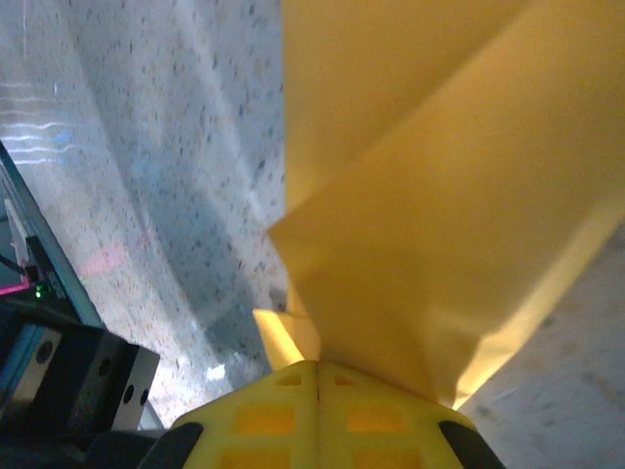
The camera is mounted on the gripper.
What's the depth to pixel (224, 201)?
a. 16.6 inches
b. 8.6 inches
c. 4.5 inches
c

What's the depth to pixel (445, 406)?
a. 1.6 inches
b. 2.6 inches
b

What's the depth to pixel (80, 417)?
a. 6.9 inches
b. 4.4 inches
b

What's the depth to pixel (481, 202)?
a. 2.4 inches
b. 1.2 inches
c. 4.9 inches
a

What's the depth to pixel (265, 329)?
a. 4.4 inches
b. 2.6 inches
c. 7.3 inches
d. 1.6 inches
a

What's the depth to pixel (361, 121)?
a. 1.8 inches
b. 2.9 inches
b

